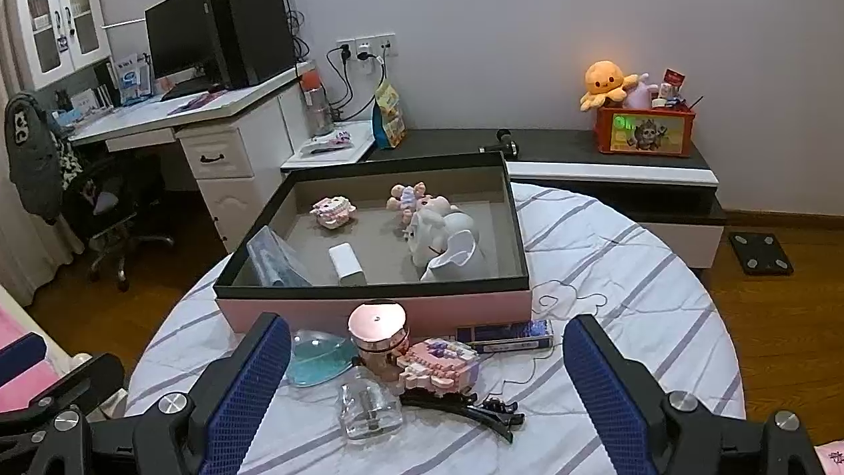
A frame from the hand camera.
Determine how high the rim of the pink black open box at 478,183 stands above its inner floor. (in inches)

2.0 inches

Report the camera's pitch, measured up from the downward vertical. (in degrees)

54°

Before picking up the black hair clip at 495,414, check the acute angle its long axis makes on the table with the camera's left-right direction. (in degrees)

28°

